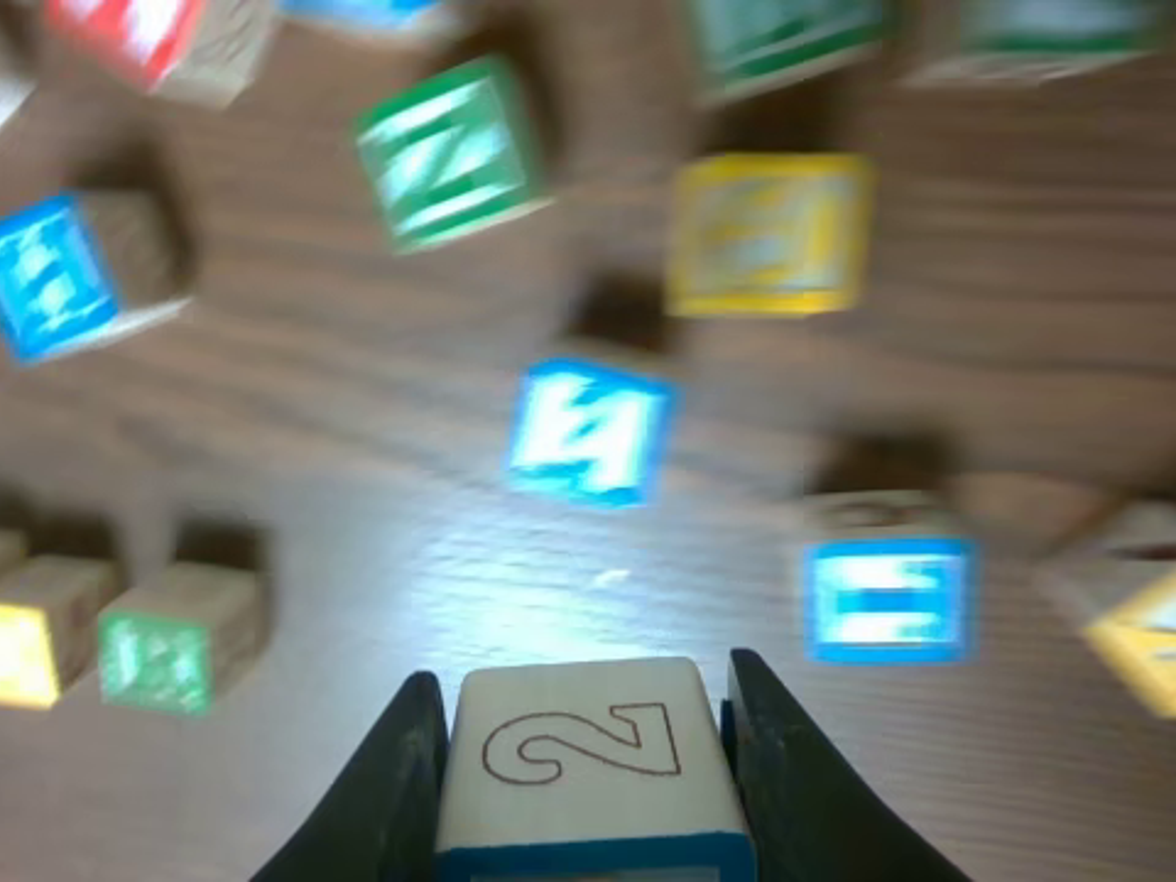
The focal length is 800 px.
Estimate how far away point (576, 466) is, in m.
0.18
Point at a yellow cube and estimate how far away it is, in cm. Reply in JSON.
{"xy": [772, 209], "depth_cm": 15.6}
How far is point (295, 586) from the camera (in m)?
0.23
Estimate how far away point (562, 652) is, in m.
0.23
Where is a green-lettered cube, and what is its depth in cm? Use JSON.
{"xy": [447, 143], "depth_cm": 16.2}
